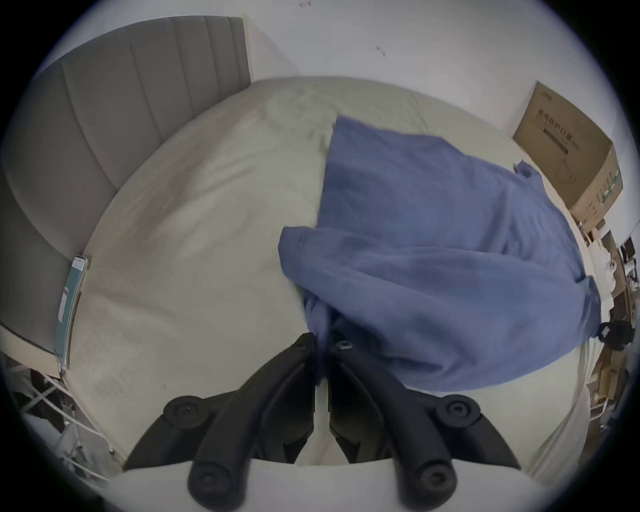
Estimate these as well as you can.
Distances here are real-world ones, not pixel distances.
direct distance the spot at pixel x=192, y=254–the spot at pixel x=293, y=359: 127 millimetres
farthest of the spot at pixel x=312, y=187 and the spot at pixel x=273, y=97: the spot at pixel x=273, y=97
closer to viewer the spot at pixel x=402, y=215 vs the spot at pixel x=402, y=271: the spot at pixel x=402, y=271
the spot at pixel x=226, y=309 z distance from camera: 120 millimetres
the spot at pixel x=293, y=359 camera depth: 78 millimetres
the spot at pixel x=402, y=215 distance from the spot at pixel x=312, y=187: 94 millimetres
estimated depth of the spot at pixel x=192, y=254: 141 millimetres
